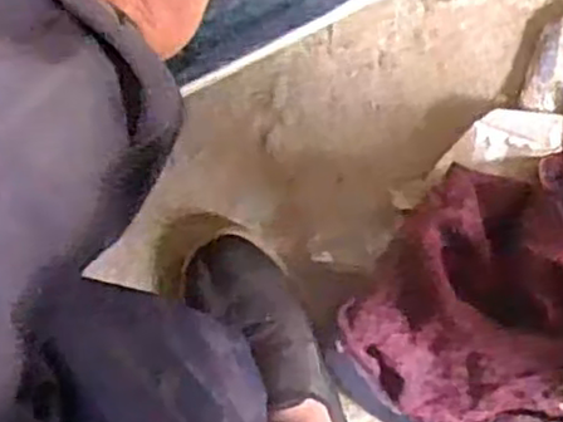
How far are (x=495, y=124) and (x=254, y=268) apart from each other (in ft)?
0.648

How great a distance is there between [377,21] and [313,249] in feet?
0.550

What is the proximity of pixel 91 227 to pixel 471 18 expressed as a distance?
42.1 centimetres

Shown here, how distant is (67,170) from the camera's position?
250mm

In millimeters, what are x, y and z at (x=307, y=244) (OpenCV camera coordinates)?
(18, 25, 618)

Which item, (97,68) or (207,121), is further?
(207,121)

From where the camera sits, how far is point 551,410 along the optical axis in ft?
1.932

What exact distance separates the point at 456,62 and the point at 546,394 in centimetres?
24.1

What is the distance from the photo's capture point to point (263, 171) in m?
0.632

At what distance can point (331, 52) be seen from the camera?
622mm

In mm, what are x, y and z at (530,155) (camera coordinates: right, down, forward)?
(172, -38, 598)

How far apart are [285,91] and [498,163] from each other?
159 millimetres

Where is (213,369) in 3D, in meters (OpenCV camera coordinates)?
(-0.040, 0.094, 0.497)

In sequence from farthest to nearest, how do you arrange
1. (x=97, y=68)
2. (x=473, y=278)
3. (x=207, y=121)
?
(x=207, y=121), (x=473, y=278), (x=97, y=68)

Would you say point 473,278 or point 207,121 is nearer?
point 473,278

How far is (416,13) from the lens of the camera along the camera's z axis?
0.616 meters

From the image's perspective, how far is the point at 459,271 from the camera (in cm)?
58.7

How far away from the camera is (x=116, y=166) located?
27.1cm

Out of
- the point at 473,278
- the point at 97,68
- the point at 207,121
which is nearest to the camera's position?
the point at 97,68

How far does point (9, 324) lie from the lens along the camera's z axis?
0.736 feet

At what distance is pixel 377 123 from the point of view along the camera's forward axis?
626 mm

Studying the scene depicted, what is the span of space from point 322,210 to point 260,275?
6.6cm
